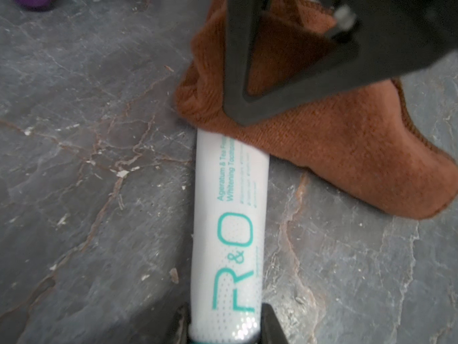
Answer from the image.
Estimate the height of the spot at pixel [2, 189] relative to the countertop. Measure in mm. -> 0
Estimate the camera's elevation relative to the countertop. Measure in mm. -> 111
